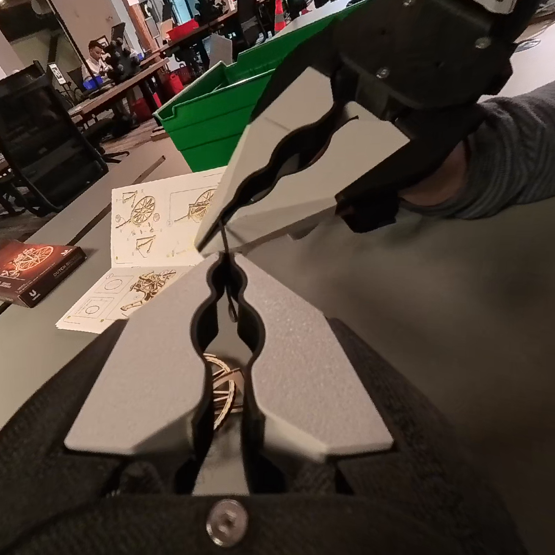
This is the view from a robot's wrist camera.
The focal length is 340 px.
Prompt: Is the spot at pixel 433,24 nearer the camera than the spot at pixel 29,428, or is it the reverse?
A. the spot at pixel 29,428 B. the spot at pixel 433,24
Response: A

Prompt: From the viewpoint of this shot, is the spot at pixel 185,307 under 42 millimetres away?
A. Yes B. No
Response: B

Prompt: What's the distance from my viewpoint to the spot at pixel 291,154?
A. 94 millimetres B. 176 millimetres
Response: B

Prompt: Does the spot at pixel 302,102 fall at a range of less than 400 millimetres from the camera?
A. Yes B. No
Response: A

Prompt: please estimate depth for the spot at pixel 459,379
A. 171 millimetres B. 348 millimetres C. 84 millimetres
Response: A

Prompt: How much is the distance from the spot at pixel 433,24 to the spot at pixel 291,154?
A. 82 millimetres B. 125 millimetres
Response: A

